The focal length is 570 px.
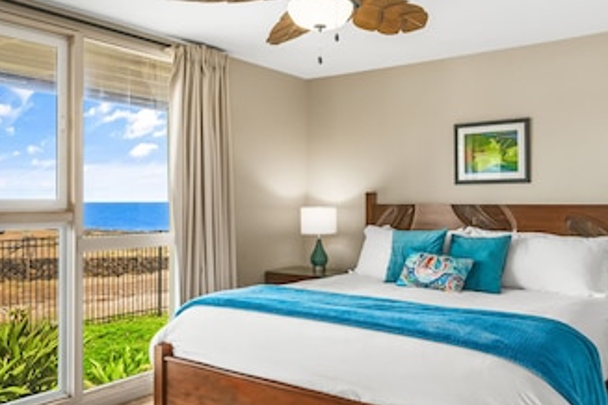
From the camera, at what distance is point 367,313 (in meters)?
2.57

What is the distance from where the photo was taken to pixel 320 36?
3.98 m

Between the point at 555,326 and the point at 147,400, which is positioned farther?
the point at 147,400

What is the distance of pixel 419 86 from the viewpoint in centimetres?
463

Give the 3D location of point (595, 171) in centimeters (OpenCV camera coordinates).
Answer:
(198, -20, 379)

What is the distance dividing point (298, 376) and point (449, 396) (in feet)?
2.36

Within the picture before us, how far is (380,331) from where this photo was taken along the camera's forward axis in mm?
2339

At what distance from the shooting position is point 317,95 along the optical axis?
5.28 meters

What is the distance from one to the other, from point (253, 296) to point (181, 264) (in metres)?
1.08

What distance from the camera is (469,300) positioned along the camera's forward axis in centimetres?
314

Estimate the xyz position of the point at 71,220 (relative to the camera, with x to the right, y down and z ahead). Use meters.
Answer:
(-1.41, 0.11, 3.56)

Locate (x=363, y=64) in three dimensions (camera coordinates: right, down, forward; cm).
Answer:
(50, -113, 474)

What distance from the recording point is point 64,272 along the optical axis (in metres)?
3.55

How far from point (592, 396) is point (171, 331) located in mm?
2057

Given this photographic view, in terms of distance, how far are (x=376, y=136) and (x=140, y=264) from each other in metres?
2.17

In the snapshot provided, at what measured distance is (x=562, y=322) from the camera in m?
2.44

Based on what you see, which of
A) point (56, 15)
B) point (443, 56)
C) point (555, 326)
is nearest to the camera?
point (555, 326)

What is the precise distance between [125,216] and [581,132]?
10.4 ft

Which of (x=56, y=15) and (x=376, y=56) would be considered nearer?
(x=56, y=15)

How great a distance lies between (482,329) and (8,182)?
8.87ft

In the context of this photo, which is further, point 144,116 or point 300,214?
point 300,214

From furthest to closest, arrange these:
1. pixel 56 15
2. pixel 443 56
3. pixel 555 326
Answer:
1. pixel 443 56
2. pixel 56 15
3. pixel 555 326

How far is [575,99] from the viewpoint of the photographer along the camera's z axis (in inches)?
152
